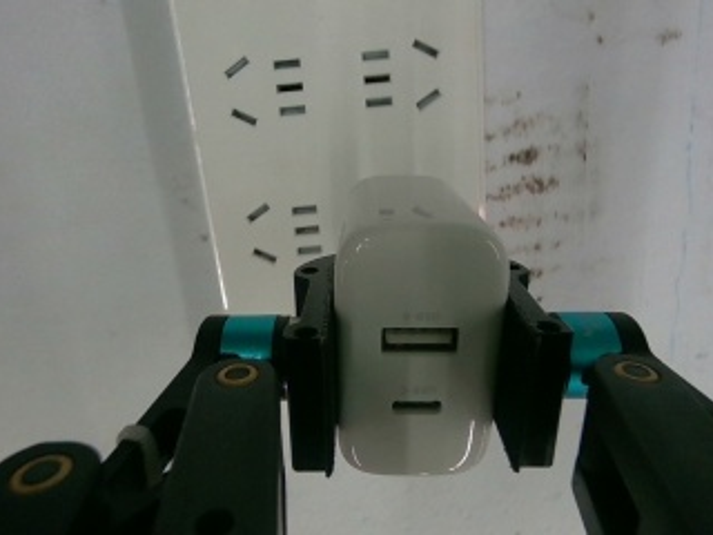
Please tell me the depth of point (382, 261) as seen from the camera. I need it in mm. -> 81
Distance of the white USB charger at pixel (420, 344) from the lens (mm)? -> 86
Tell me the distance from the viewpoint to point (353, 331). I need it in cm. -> 8.5
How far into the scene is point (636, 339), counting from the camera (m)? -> 0.084
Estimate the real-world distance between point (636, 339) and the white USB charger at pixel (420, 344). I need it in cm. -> 3.8
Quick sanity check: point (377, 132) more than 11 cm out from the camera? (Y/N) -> Y
